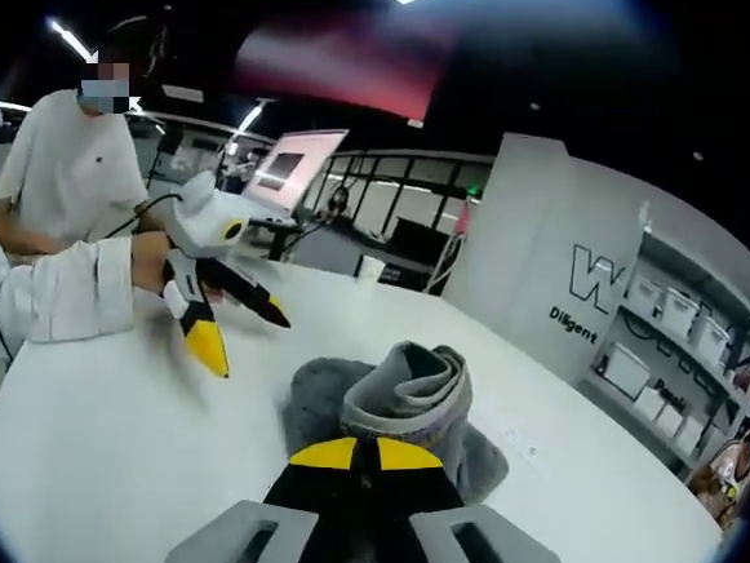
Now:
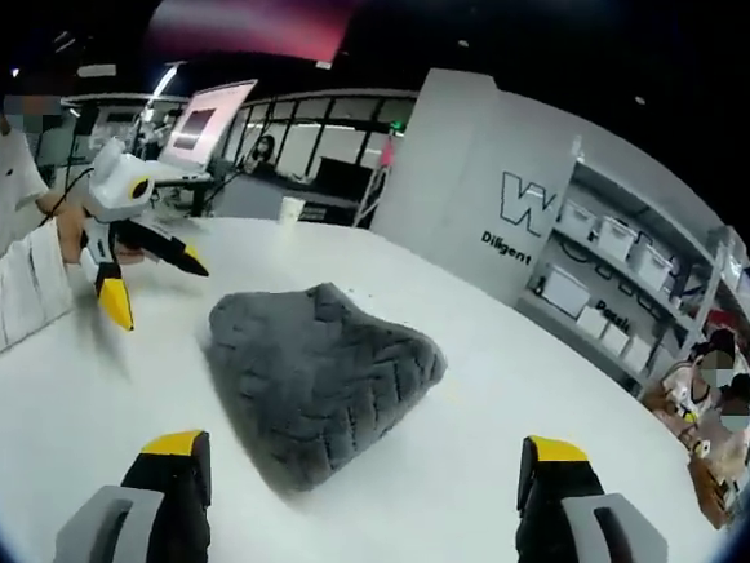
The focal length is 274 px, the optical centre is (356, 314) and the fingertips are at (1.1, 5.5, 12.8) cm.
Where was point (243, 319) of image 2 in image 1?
[337, 389]
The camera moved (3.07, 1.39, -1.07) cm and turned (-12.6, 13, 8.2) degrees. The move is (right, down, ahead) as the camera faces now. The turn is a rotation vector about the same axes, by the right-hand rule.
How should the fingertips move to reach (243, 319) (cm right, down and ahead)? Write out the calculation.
Same point in image 1: (337, 389)
Lens distortion: too large to triangulate
Depth by eye ≈ 22.8 cm
Right of the camera ≈ -10.1 cm
Down from the camera ≈ 0.5 cm
From the fingertips = (right, down, depth) - fingertips = (-10.1, 0.5, 22.8) - (1.1, 5.5, 12.8) = (-11.2, -5.0, 10.0) cm
Between the fingers? no
